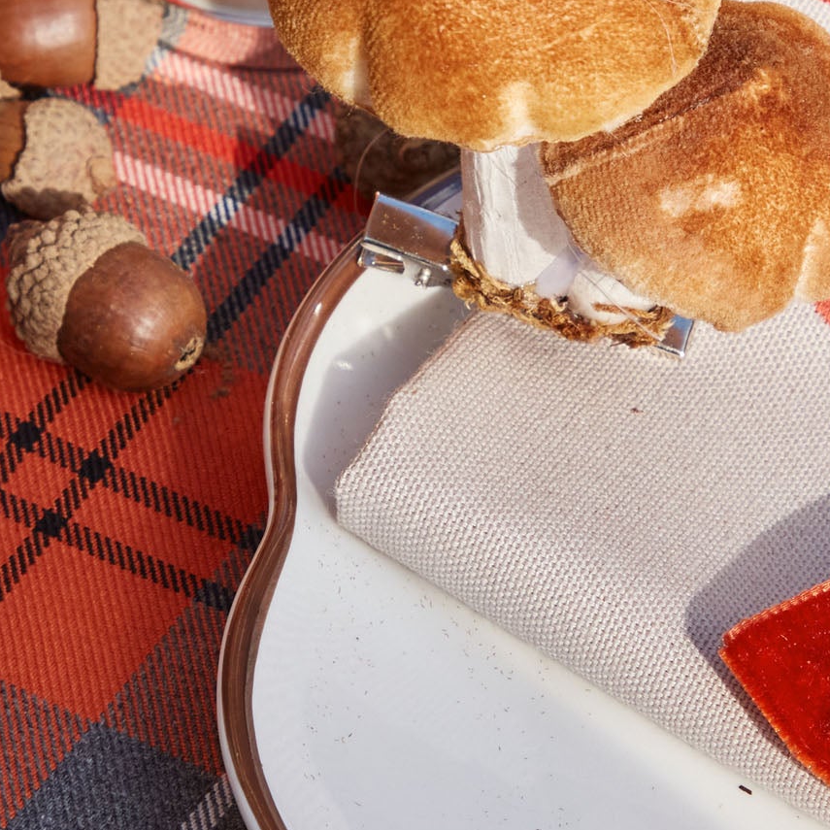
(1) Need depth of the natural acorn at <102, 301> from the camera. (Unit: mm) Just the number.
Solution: 438
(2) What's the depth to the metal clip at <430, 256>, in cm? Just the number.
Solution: 42
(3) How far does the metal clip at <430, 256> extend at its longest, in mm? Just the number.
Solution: 44
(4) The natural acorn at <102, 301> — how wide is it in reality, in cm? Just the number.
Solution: 2
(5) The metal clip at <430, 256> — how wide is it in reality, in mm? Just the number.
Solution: 9
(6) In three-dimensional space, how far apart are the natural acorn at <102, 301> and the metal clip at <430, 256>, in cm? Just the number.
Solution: 5
